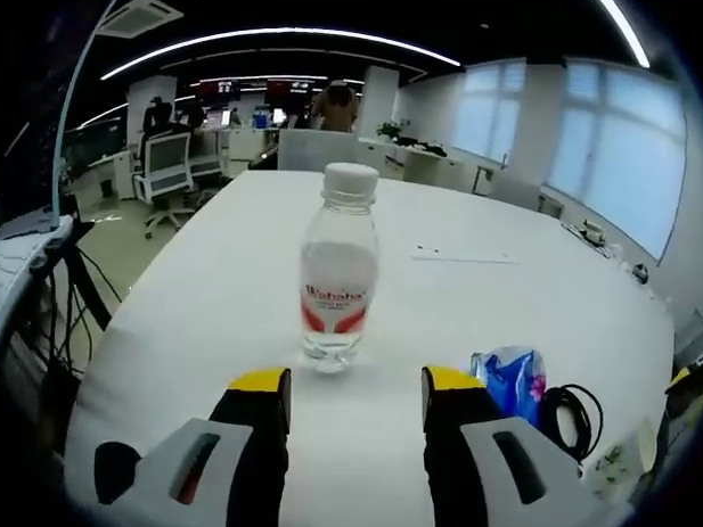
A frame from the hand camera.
Compute the depth of the round white desk near (532, 299) in camera coordinates. Reply in plain English. Answer: Along the camera's viewing axis, the round white desk near (532, 299) is 342mm out.
Between the spot at pixel (281, 339) and the crinkled blue packet near (513, 380), which is at greater depth? Reply in plain English. Answer: Out of the spot at pixel (281, 339) and the crinkled blue packet near (513, 380), the one further from the camera is the spot at pixel (281, 339).
Is the spot at pixel (439, 83) located more distant from the camera compared to the spot at pixel (484, 244)? Answer yes or no. Answer: yes
How far into the scene is the spot at pixel (426, 200), counting from the camera? Reply in plain English. Answer: The z-distance from the camera to the spot at pixel (426, 200) is 743mm.
Now find how far the crinkled blue packet near (513, 380) is from the round white desk near (532, 299). Reply in plain English. Answer: The round white desk near (532, 299) and the crinkled blue packet near (513, 380) sit about 256mm from each other.
Next: depth of the spot at pixel (390, 260) minus depth of the spot at pixel (357, 372). Reply in plain English. Answer: The spot at pixel (390, 260) sits deeper in the scene than the spot at pixel (357, 372), by 182mm.
The spot at pixel (491, 80) — depth? Reply in plain English. Answer: The camera sees the spot at pixel (491, 80) at a depth of 2482mm.
What is the direct line distance between the spot at pixel (426, 200) and the spot at pixel (390, 260)? Reply in plain English. Answer: The 3D distance between the spot at pixel (426, 200) and the spot at pixel (390, 260) comes to 442mm.
